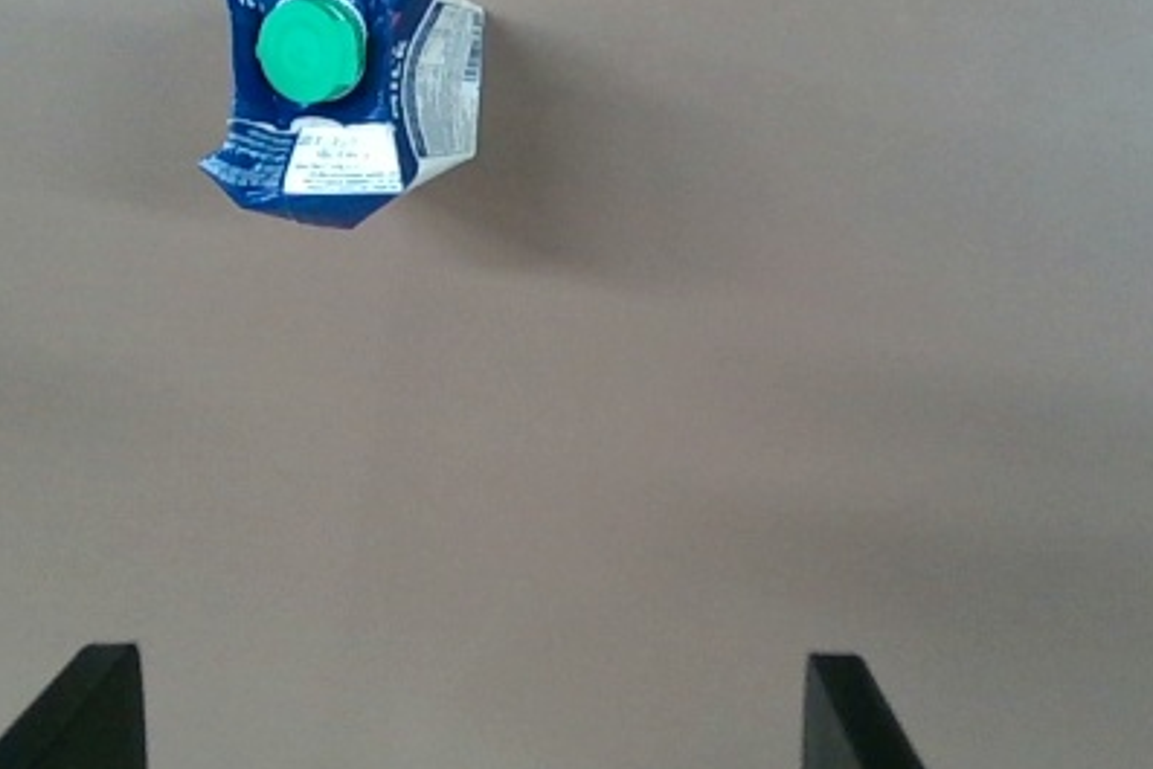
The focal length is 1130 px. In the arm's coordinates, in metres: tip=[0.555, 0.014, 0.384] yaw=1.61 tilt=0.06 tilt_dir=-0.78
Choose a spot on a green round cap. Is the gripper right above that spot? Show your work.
Green round cap: at (309, 47)
Going straight down, the gripper lands at: (563, 271)
Gap right in the picture: about -0.068 m
Gap up in the picture: about 0.099 m
Picture right, in the arm's axes = (cos(yaw), sin(yaw)) = (cos(1.61), sin(1.61)) = (-0.039, 0.999)
Picture up, in the arm's axes = (-sin(yaw), cos(yaw)) = (-0.999, -0.039)
Move = gap right * picture right + gap up * picture up = -0.068 * (-0.039, 0.999) + 0.099 * (-0.999, -0.039) = (-0.096, -0.072) m
New position = tip + move = (0.555, 0.014) + (-0.096, -0.072) = (0.459, -0.058) m
Distance to move = sqrt((-0.096)^2 + (-0.072)^2) = 0.120 m
Lined up (within 0.02 m)? 0.120 >= 0.02, so no
